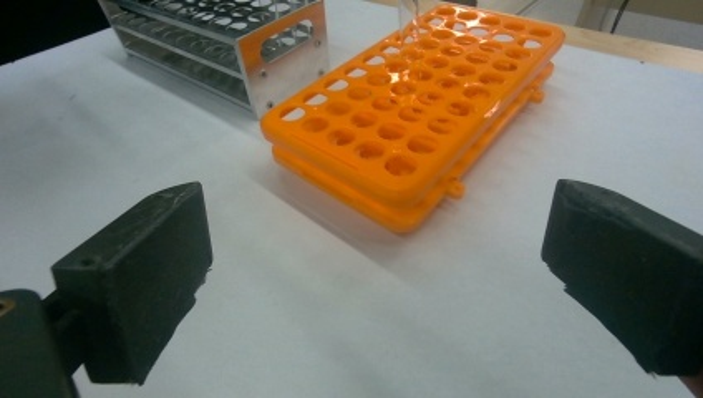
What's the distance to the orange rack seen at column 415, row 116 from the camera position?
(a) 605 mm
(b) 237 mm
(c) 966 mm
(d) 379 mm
(b)
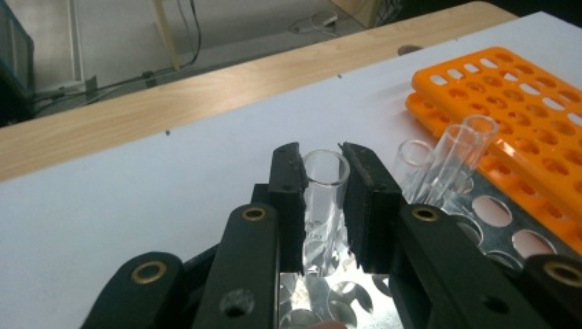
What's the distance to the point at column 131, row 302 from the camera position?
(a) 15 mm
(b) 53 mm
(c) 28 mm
(b)
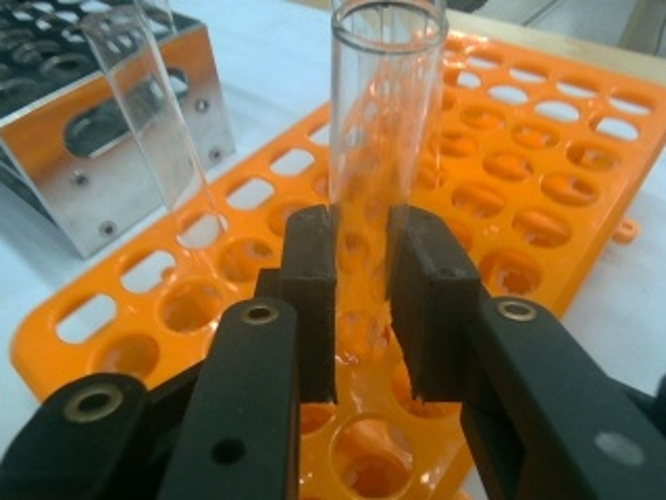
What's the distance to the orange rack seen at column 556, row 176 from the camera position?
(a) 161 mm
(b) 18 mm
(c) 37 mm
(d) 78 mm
(a)
